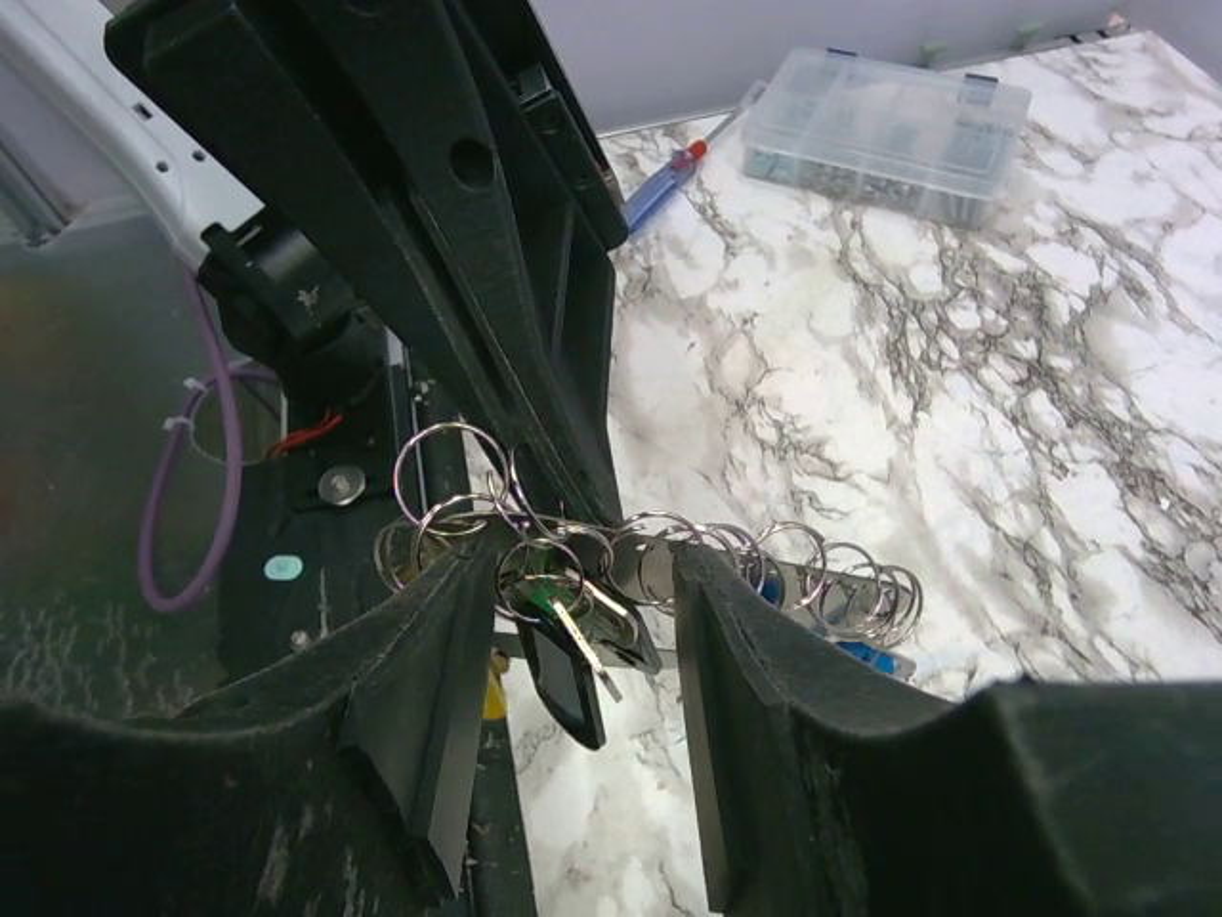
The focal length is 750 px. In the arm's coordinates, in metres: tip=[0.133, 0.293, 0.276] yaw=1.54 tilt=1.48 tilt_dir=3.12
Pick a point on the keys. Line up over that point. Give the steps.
Keys: pixel (575, 637)
Going straight down, the gripper lands at: (592, 588)
Error right in the image: about -0.004 m
Error up in the image: about -0.008 m
Image right, in the arm's axes = (cos(yaw), sin(yaw)) = (cos(1.54), sin(1.54)) = (0.031, 1.000)
Image up, in the arm's axes = (-sin(yaw), cos(yaw)) = (-1.000, 0.031)
Move = error right * image right + error up * image up = -0.004 * (0.031, 1.000) + (-0.008) * (-1.000, 0.031) = (0.008, -0.004) m
Target = tip + move = (0.133, 0.293) + (0.008, -0.004) = (0.141, 0.289) m
Length of the move = sqrt(0.008^2 + (-0.004)^2) = 0.009 m
Lined up before moving (within 0.02 m)? 0.009 < 0.02, so yes
